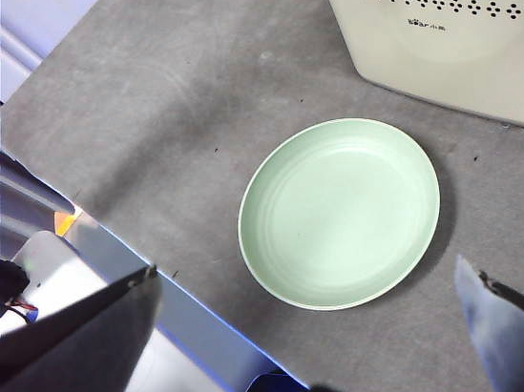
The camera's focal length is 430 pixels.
- Does a 30 cm opening suffice to grasp the plate located at (339,209) across its width? Write 1 for yes and 0 for no.
- 1
